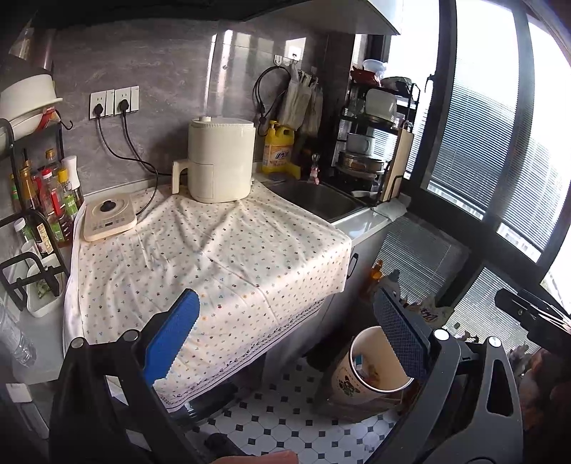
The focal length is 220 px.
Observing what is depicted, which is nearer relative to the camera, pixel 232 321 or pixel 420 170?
pixel 232 321

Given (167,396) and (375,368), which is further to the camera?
(375,368)

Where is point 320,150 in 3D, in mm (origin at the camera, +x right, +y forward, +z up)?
(175, 1036, 391)

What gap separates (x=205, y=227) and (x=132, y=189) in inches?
14.53

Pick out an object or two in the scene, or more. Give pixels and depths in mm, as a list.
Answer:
- dotted cloth [214, 257]: 463 mm
- induction cooker [109, 218]: 470 mm
- cream air fryer [221, 164]: 603 mm

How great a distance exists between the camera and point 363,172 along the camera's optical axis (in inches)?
34.11

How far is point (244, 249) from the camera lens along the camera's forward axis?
0.505 meters

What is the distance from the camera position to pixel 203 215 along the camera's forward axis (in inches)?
23.67

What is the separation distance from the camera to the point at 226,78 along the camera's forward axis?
66.8cm

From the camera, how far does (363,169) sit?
847mm

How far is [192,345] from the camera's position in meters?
0.327

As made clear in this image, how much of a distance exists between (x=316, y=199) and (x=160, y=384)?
0.906 metres

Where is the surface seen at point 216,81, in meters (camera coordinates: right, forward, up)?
(-0.256, 0.651, 0.544)

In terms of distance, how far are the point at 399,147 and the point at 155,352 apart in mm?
853

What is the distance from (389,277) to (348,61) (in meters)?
1.087

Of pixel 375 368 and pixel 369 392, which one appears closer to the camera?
pixel 369 392

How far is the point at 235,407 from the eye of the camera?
834mm

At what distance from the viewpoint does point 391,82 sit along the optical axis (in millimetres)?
668
